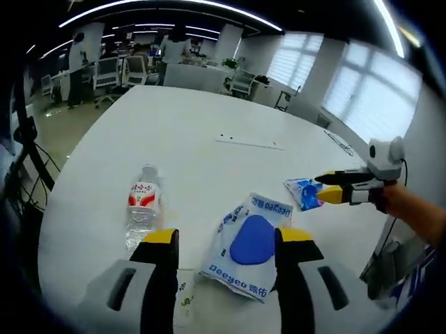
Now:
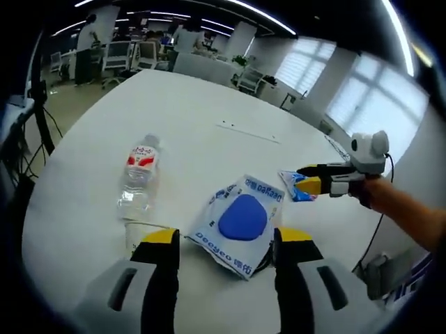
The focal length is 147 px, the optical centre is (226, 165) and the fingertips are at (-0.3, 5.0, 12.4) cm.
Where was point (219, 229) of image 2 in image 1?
[231, 256]
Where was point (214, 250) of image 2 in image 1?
[229, 280]
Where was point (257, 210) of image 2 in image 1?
[266, 230]
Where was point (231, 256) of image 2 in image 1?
[246, 283]
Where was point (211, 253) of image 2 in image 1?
[227, 284]
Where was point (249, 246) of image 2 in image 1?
[262, 269]
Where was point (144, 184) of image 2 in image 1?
[149, 224]
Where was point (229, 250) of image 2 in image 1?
[243, 277]
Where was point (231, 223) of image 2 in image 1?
[243, 249]
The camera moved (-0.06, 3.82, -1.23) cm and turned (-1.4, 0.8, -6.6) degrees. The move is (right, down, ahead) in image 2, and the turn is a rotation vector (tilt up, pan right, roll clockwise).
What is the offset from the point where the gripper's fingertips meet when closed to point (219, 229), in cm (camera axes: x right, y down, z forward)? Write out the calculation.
Same point in image 1: (231, 256)
Lens distortion: too large to triangulate
Estimated depth ≈ 20.9 cm
Right of the camera ≈ -1.2 cm
Down from the camera ≈ 9.7 cm
Offset = (right, down, depth) - fingertips = (-1.2, 9.7, 20.9) - (-0.3, 5.0, 12.4) = (-0.9, 4.7, 8.5) cm
If I closed now, would that point be between the fingertips? no
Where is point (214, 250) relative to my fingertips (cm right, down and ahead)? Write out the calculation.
Same point in image 1: (229, 280)
Lens distortion: too large to triangulate
Estimated depth ≈ 16.5 cm
Right of the camera ≈ -1.5 cm
Down from the camera ≈ 10.8 cm
Offset = (right, down, depth) - fingertips = (-1.5, 10.8, 16.5) - (-0.3, 5.0, 12.4) = (-1.2, 5.8, 4.1) cm
If I closed now, would that point be between the fingertips? no
